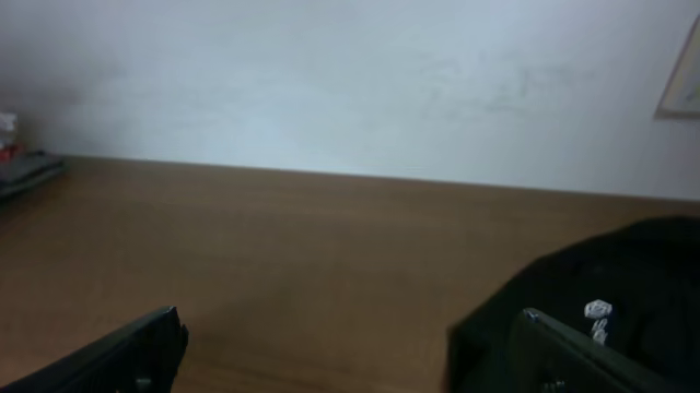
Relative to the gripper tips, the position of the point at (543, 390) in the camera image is lower.
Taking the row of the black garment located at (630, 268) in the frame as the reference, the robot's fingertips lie below it.
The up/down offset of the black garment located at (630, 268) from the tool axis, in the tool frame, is 0.161 m down.
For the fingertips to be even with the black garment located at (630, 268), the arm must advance 0.248 m.
